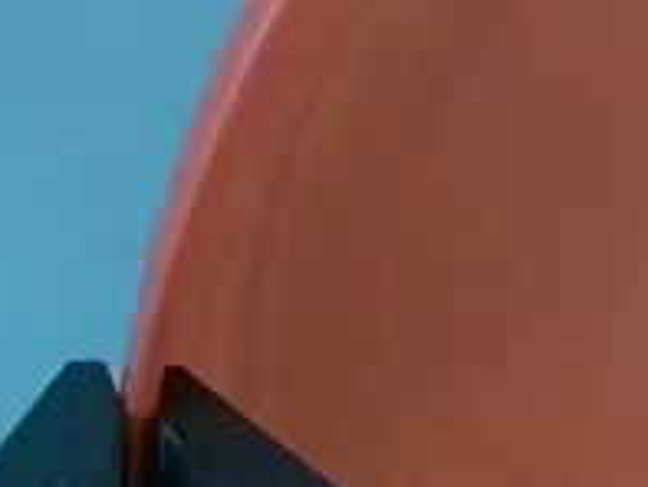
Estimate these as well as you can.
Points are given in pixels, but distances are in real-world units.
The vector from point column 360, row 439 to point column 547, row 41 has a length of 50 millimetres.
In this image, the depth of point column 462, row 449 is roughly 141 millimetres.
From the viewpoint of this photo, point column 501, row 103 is 128 millimetres away.
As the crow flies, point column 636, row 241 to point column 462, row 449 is 34 millimetres.
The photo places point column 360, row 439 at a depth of 132 millimetres.
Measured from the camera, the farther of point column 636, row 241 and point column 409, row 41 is point column 636, row 241.
